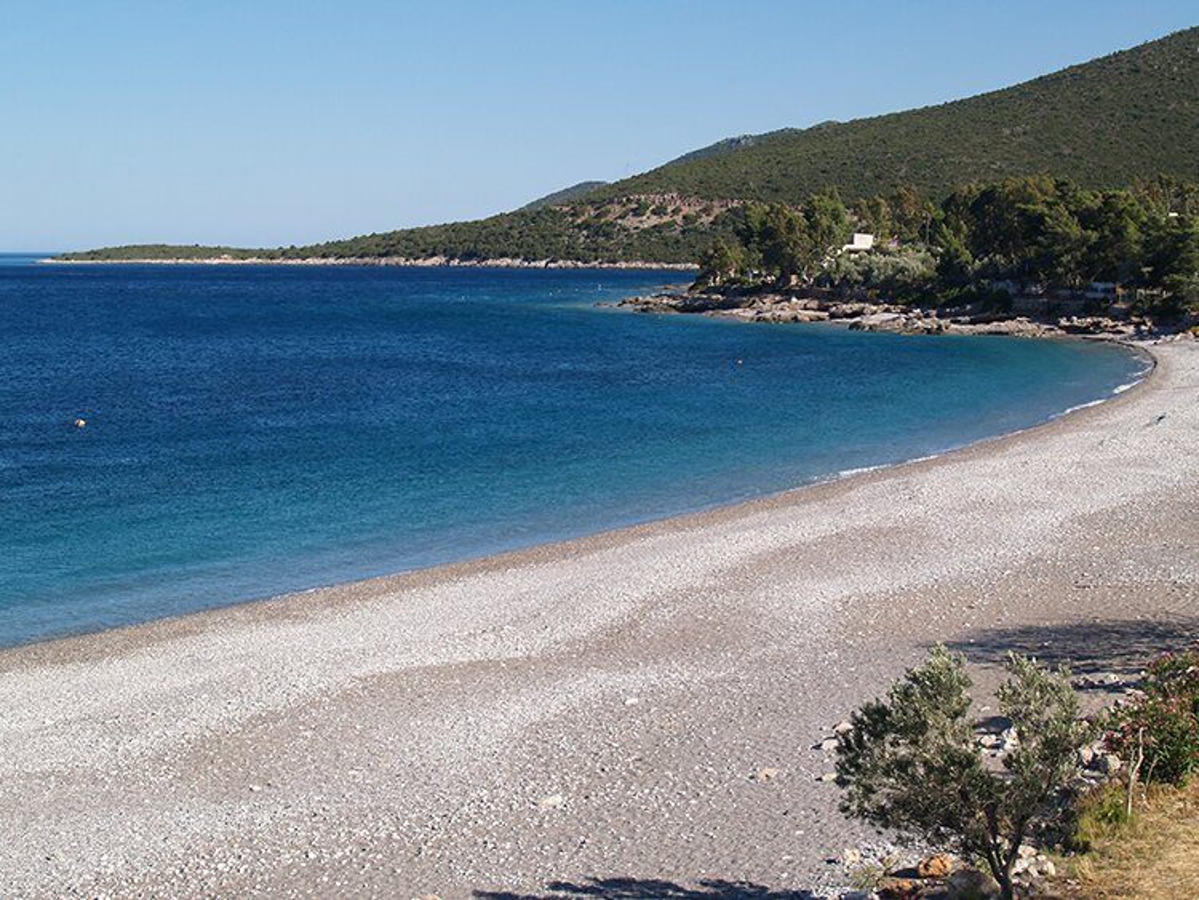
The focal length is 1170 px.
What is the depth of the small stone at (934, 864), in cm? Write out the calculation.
Opposite edges: (917, 866), (954, 866)
Physical span ~ 32.7 cm
Apparent span = 954 - 917 = 37 px
Distance = focal length * physical span / apparent span = 1170 * 32.7 / 37 = 1034.0 cm
